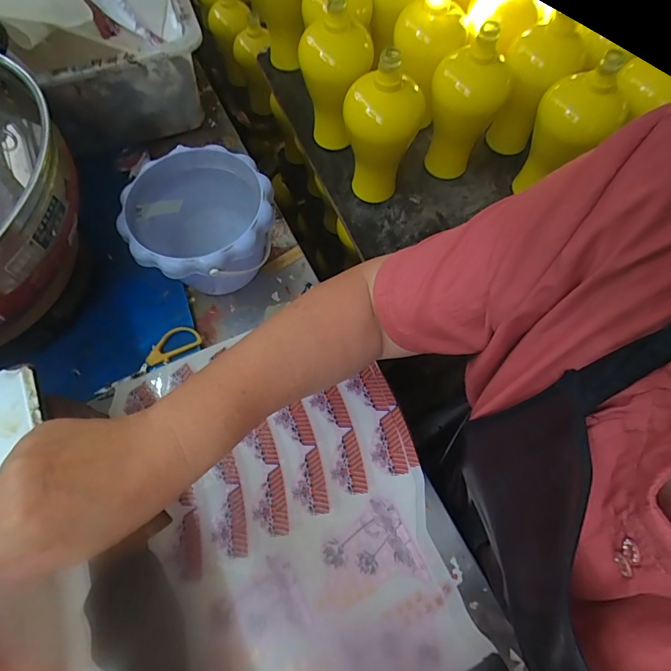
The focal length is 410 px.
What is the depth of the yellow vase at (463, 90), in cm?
59.3
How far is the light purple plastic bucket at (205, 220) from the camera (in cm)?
47.4
